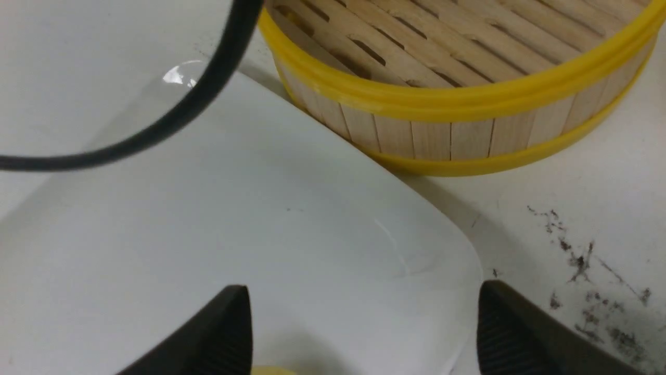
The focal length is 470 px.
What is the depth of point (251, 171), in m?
0.277
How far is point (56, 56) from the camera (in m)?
0.364
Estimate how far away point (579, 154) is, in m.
0.253
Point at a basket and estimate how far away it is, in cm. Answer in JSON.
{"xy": [389, 60], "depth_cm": 26.2}
